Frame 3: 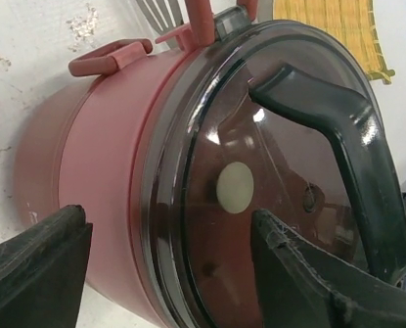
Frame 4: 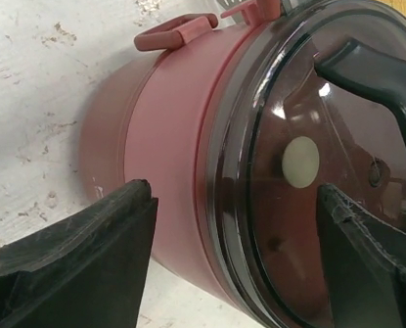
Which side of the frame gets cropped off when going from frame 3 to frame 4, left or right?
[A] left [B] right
[B]
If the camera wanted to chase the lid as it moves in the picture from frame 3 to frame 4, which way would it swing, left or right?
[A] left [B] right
[B]
